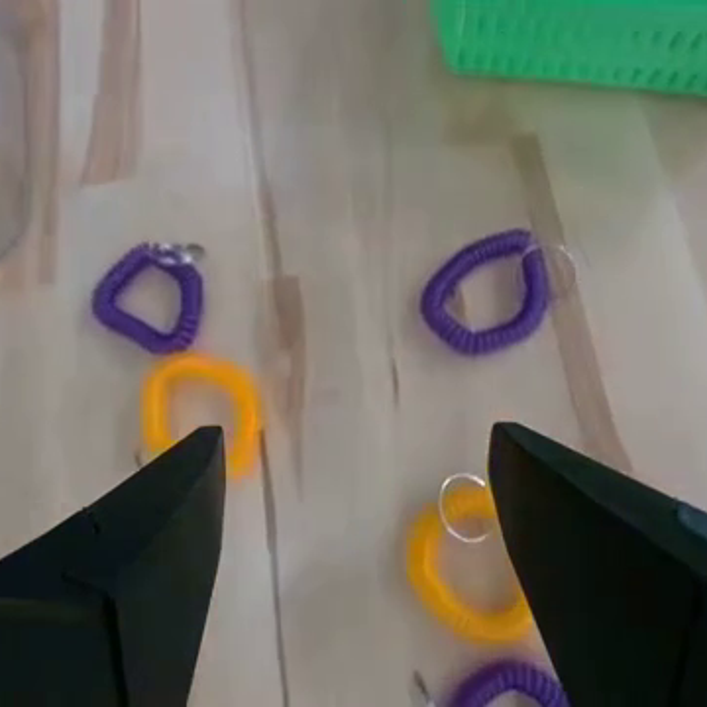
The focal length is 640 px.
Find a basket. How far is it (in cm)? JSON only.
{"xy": [698, 48], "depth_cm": 23.3}
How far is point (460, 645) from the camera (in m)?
0.218
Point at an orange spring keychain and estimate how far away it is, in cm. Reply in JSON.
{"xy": [466, 501], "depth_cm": 23.0}
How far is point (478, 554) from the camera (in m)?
0.225
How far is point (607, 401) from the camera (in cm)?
23.3
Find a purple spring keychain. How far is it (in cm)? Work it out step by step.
Position in the image: (505, 244)
Endpoints: (427, 322), (546, 271)
Span in the image = sqrt((546 - 427)^2 + (322 - 271)^2) = 129 px
Actual span: about 5.0 cm
Depth = focal length * actual span / span in the image = 640 * 5.0 / 129 = 24.8 cm
